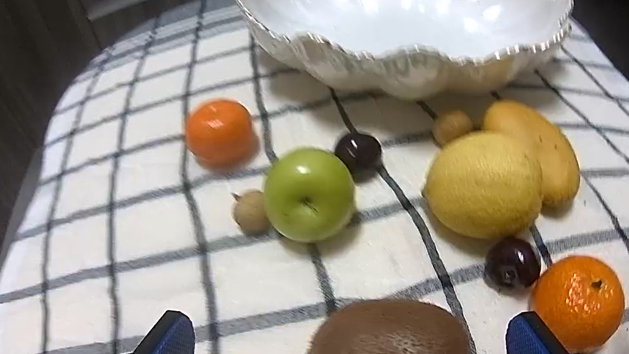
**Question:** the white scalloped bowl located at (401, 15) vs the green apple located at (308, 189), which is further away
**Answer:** The white scalloped bowl, by depth.

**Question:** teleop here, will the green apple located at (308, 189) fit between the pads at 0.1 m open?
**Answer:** yes

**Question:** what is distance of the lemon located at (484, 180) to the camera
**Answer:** 16.8 cm, roughly.

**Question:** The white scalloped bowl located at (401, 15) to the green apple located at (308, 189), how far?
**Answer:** Roughly 26.5 cm in a straight line.

